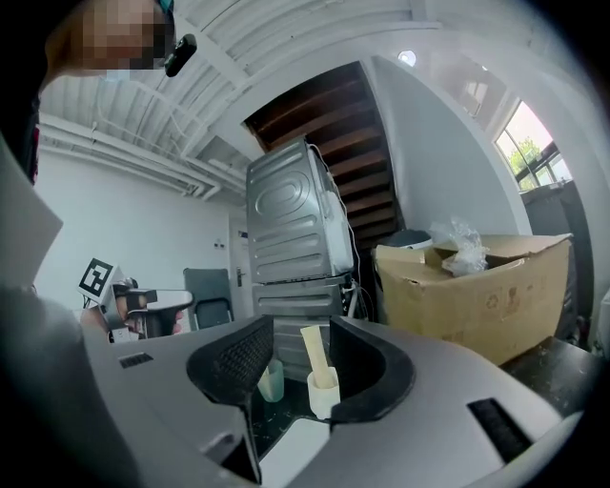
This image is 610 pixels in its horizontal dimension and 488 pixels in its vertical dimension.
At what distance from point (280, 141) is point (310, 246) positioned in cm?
140.8

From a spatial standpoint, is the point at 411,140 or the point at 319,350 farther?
the point at 411,140

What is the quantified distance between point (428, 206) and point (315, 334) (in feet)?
4.75

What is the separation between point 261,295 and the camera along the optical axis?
0.74 m

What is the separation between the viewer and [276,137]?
1.41 meters

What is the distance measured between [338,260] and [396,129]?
1.55m

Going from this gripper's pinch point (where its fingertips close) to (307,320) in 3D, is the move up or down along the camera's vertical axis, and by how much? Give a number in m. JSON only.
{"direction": "down", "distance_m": 0.298}

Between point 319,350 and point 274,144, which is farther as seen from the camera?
point 274,144

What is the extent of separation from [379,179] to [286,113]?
1295 millimetres

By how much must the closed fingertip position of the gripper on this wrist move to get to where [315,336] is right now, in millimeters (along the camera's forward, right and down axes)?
(216, 38, 181)

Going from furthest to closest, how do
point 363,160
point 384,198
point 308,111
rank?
point 384,198 → point 363,160 → point 308,111

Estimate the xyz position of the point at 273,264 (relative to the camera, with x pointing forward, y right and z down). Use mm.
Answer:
(724, -157, 109)

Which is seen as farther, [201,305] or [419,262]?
[201,305]

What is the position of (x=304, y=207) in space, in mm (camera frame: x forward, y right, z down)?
(686, 4, -175)

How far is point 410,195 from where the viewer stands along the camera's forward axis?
1.42 metres

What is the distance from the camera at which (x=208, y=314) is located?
4.872 feet

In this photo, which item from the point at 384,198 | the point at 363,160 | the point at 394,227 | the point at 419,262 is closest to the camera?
the point at 419,262

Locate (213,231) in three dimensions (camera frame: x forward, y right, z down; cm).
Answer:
(203.2, -141.6, -19.0)

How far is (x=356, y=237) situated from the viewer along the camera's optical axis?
2330 millimetres

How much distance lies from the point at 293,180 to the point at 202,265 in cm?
183.2

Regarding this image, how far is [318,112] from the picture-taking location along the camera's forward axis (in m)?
1.17

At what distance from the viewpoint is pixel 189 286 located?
54.66 inches

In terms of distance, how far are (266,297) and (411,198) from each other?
1.82m

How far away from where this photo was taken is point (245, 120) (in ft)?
3.86

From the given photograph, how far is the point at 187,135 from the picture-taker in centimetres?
113.0

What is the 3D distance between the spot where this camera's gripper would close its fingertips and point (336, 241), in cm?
55.3

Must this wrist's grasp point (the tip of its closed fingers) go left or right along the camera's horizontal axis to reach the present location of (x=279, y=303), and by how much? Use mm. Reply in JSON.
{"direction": "left", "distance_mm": 112}
